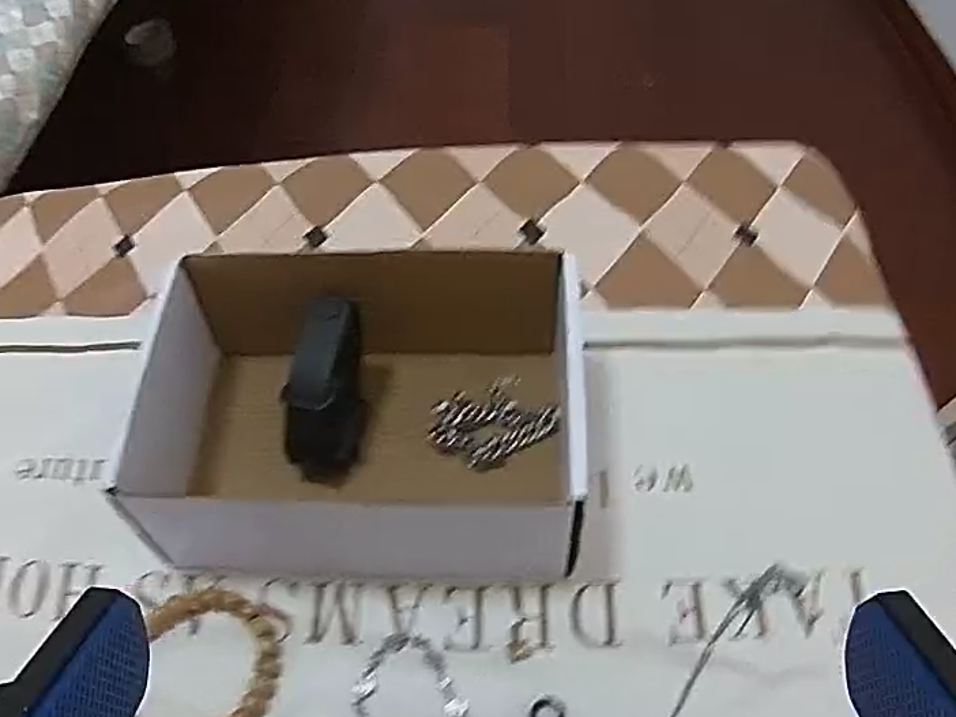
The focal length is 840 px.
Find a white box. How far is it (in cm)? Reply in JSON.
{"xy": [429, 306], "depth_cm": 38.6}
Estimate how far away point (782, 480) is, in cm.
36.7
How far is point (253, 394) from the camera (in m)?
0.399
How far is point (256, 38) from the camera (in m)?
1.399
